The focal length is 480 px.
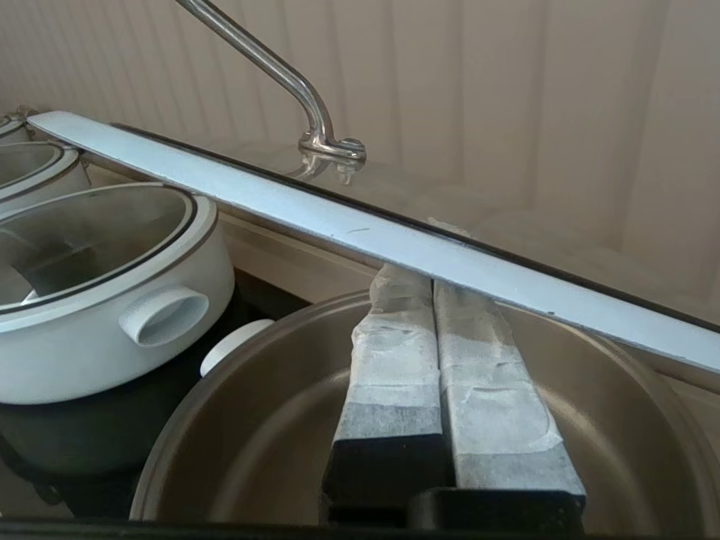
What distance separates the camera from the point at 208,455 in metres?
0.344

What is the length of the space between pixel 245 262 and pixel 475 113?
41.2cm

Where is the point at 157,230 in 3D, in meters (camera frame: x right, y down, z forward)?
(-0.257, -0.050, 0.632)

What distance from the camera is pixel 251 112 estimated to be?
0.633 m

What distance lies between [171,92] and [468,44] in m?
0.511

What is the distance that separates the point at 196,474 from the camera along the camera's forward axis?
32.9cm

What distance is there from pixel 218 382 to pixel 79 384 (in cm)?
22.9

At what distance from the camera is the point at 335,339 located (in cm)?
42.3

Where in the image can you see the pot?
[246, 434]

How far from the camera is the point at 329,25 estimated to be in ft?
1.593

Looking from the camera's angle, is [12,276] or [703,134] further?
[12,276]

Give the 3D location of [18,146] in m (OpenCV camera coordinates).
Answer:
(-0.627, -0.227, 0.923)

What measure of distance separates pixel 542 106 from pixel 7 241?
2.063 feet

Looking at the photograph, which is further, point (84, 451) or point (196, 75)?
point (196, 75)

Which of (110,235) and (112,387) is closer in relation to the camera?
(112,387)

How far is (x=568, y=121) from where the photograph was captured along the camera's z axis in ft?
1.201

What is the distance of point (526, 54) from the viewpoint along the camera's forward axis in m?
0.367

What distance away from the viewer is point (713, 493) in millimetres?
231
